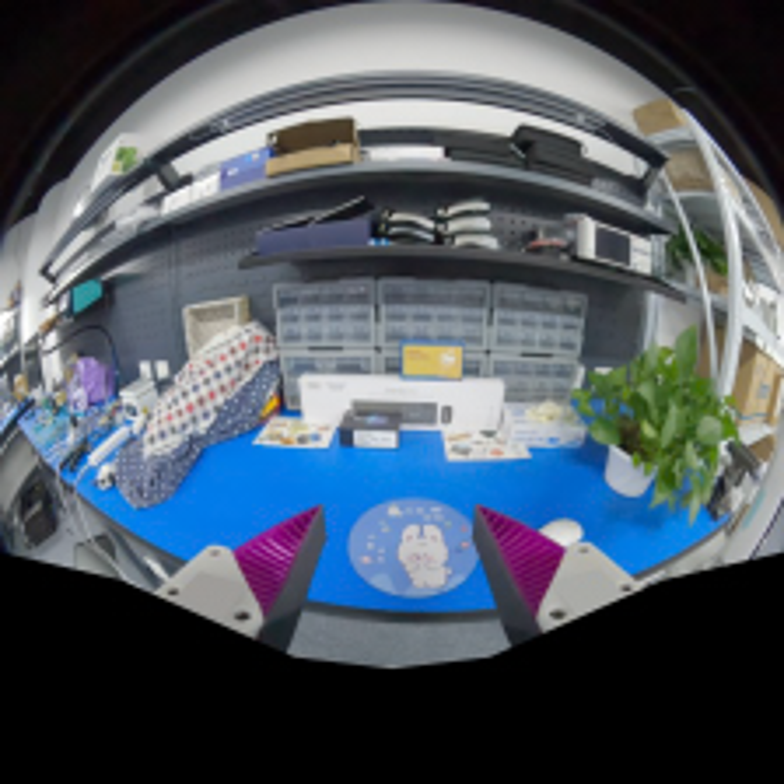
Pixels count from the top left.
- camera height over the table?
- roughly 0.406 meters
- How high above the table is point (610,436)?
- roughly 0.134 meters
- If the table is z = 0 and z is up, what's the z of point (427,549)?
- roughly 0.000 meters
